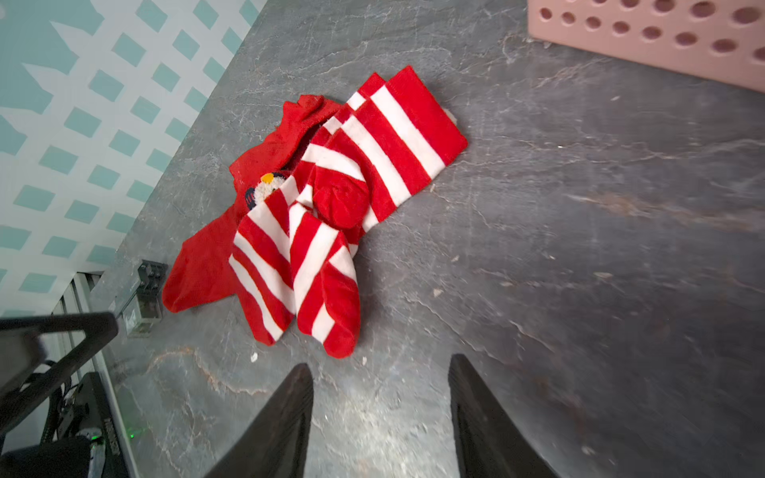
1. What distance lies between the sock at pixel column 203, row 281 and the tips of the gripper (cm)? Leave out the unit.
26.6
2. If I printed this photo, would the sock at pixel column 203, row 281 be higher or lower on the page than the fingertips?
higher
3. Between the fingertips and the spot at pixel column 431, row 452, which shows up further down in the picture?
the spot at pixel column 431, row 452
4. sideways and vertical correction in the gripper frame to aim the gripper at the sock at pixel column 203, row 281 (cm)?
left: 18.7 / down: 8.4
